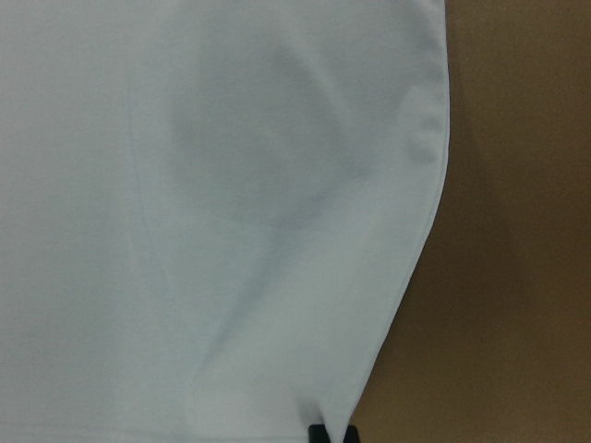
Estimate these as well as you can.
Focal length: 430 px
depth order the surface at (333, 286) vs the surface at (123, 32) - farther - The surface at (123, 32)
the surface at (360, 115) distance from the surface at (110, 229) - 0.170 metres
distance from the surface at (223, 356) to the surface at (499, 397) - 0.150 metres
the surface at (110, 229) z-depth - 0.272 metres
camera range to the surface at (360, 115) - 0.240 metres
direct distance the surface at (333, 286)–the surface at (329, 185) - 0.058 metres
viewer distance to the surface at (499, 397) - 0.223 metres
